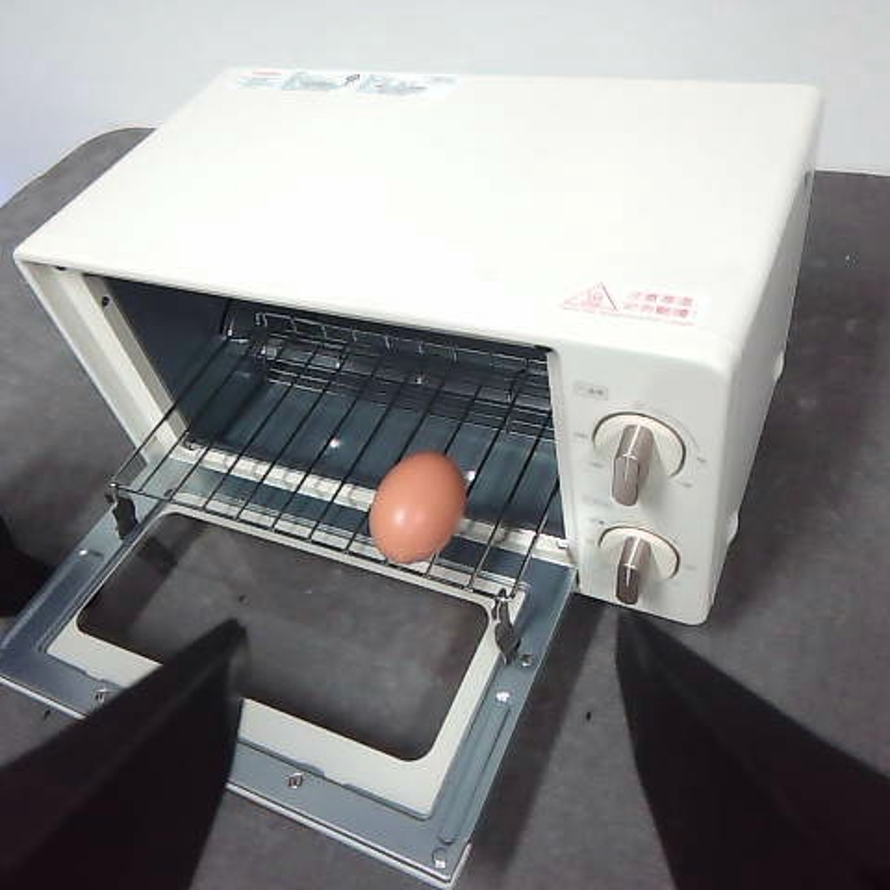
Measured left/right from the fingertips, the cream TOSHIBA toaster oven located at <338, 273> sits 1.6 in to the left.
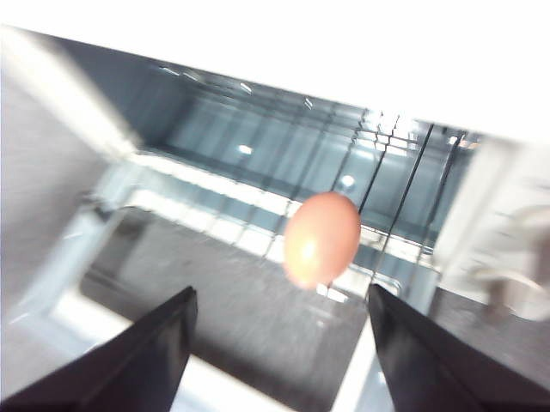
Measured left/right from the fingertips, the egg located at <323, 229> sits 1.0 in to the right.
